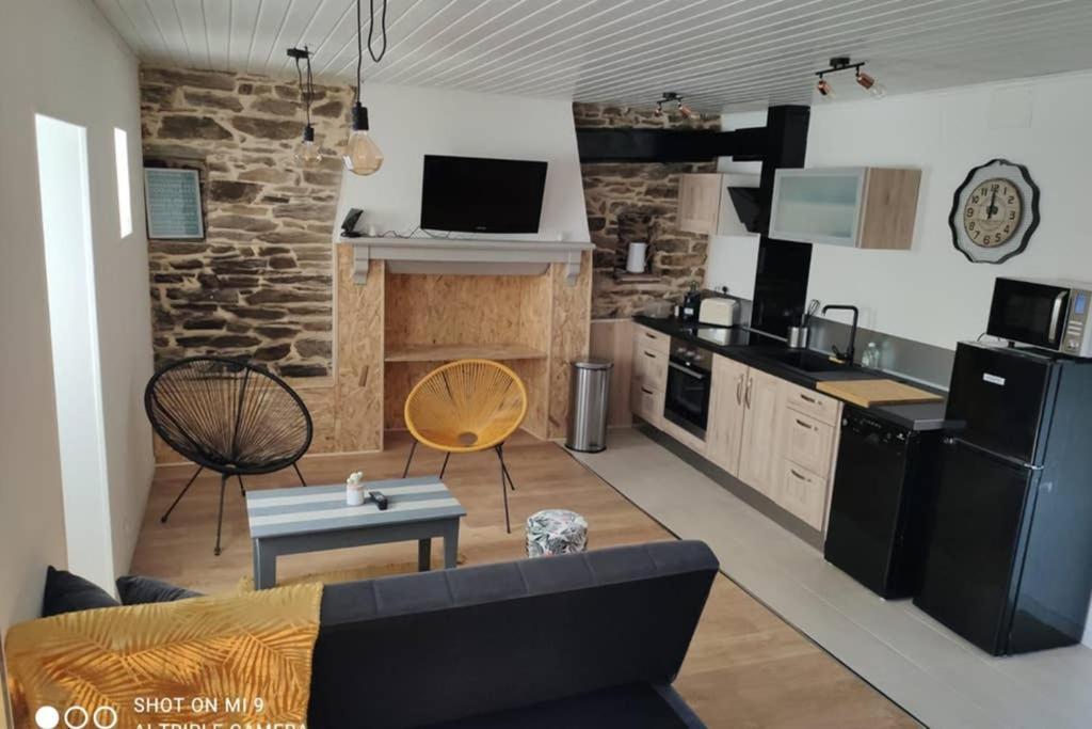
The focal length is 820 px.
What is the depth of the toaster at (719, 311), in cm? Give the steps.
Endpoints: (698, 311), (739, 311)
Physical size ~ 30.8 cm
Apparent size = 739 - 698 = 41 px
Distance from the camera = focal length * physical size / apparent size = 820 * 30.8 / 41 = 616.0 cm
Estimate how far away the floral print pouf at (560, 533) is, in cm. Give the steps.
Endpoints: (525, 533), (588, 533)
Physical size ~ 23.4 cm
Apparent size = 588 - 525 = 63 px
Distance from the camera = focal length * physical size / apparent size = 820 * 23.4 / 63 = 304.6 cm
